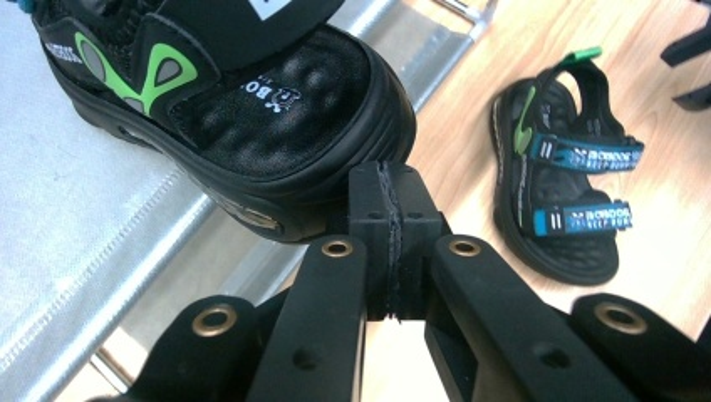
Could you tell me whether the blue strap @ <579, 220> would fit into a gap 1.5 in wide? yes
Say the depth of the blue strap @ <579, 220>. approximately 10.4 in
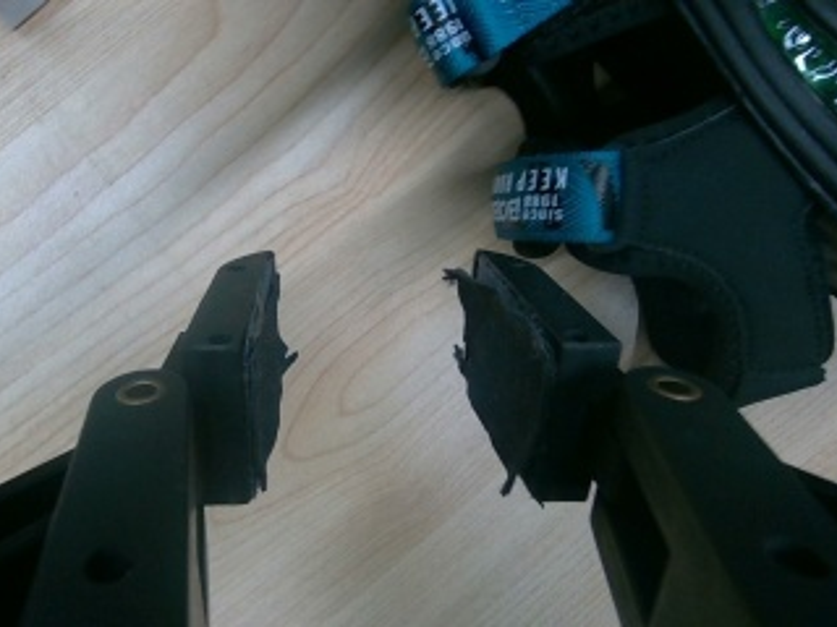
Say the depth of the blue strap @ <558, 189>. approximately 4.9 in
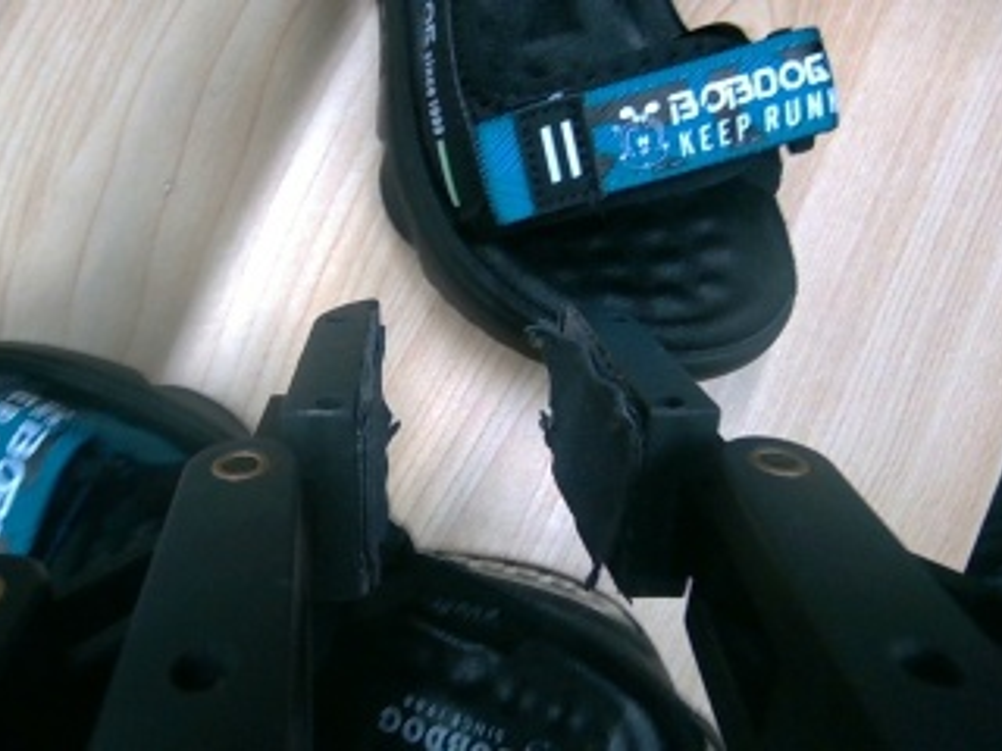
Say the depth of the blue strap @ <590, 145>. approximately 4.8 in
